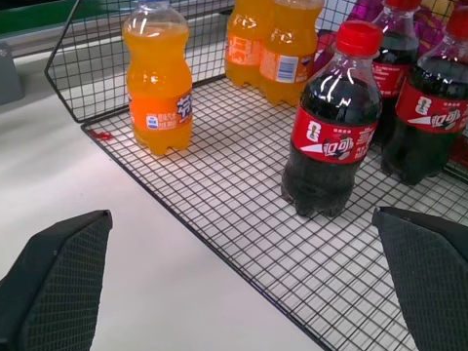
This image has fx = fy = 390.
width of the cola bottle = 60 millimetres
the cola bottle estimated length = 154 millimetres
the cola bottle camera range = 284 millimetres
